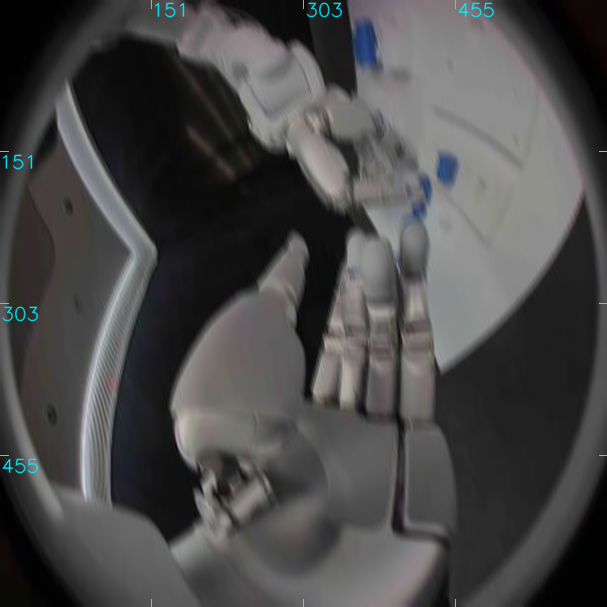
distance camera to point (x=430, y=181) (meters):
0.152
